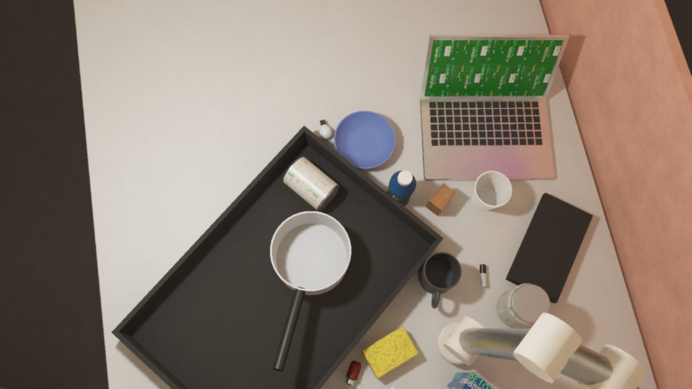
Prompt: I want to know how far pixel column 604, row 231 is from the camera. Report lengths in feet.
Response: 4.9 feet

Prompt: Please estimate how far the box seen at column 550, row 246 lies from the bowl seen at column 364, row 139. Report lengths in feet.
Response: 1.6 feet

Prompt: What is the distance between the camera and the bowl seen at column 364, row 139? Report lengths in feet.
Response: 5.0 feet

